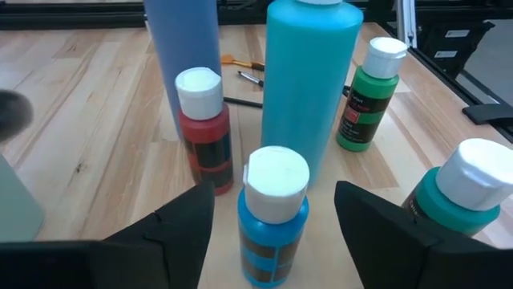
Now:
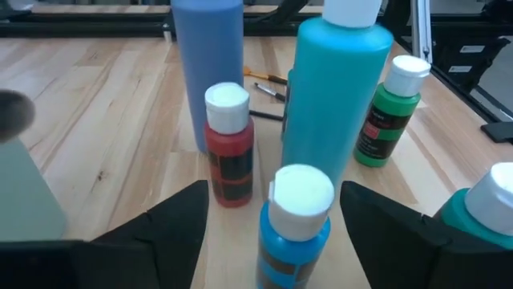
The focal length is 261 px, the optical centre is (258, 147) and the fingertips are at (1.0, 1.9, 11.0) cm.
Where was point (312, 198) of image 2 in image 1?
[287, 179]
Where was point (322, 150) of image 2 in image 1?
[301, 134]
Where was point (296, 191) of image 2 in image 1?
[271, 172]
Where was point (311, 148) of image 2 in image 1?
[289, 132]
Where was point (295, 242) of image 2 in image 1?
[273, 225]
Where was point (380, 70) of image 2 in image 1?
[352, 49]
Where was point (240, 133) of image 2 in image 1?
[215, 119]
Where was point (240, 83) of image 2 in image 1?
[215, 69]
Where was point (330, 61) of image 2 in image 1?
[299, 40]
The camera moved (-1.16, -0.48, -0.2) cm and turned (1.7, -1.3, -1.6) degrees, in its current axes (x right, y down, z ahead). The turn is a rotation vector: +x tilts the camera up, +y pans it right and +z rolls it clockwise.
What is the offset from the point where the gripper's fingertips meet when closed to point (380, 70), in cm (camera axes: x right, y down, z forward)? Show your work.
Match in image 1: (352, 49)
Lens distortion: small
With the camera's turn undone = (352, 49) rotated by (-1.7, 1.3, 1.6) degrees = (360, 60)
Disparity in x = 360 - 380 = -20 px
Pixels from centre = 360 - 258 = 102 px
Depth = (focal length * move right - pixels from centre * move ahead) / disparity = (261 * (-1.16) - 102 * (-0.2)) / (-20) = (-302.76 - (-20.4)) / (-20) = -282.36 / (-20) = 14.1 cm
Right of the camera = (x - centre x) * depth / focal length = (380 - 258) * 14.1 / 261 = 6.6 cm
Down from the camera = (y - centre y) * depth / focal length = (70 - 147) * 14.1 / 261 = -4.2 cm
From the fingertips = (right, down, depth) - fingertips = (6.6, -4.2, 14.1) - (1.0, 1.9, 11.0) = (5.6, -6.1, 3.1) cm
Between the fingers? no
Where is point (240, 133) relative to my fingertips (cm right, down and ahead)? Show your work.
Match in image 1: (215, 119)
Lens distortion: small
With the camera's turn undone = (215, 119) rotated by (-1.7, 1.3, 1.6) degrees = (222, 126)
Disparity in x = 222 - 240 = -18 px
Pixels from centre = 222 - 258 = -36 px
Depth = (focal length * move right - pixels from centre * move ahead) / disparity = (261 * (-1.16) - (-36) * (-0.2)) / (-18) = (-302.76 - 7.2) / (-18) = -309.96 / (-18) = 17.2 cm
Right of the camera = (x - centre x) * depth / focal length = (240 - 258) * 17.2 / 261 = -1.2 cm
Down from the camera = (y - centre y) * depth / focal length = (133 - 147) * 17.2 / 261 = -0.9 cm
From the fingertips = (right, down, depth) - fingertips = (-1.2, -0.9, 17.2) - (1.0, 1.9, 11.0) = (-2.2, -2.8, 6.2) cm
Between the fingers? no
